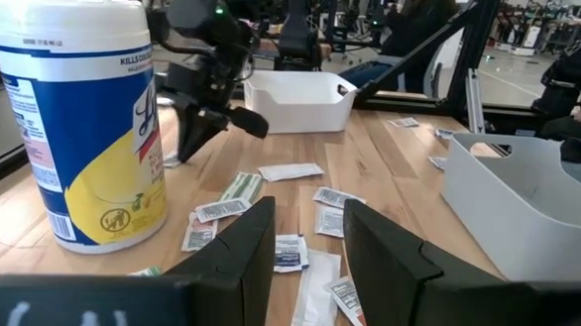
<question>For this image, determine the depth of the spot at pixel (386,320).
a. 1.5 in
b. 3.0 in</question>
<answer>b.</answer>
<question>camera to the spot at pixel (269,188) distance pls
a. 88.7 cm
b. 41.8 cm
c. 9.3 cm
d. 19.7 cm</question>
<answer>b.</answer>
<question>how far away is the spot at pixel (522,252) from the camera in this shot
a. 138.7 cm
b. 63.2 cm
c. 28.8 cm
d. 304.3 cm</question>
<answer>c.</answer>
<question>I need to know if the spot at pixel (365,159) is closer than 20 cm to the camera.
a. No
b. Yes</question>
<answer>a.</answer>
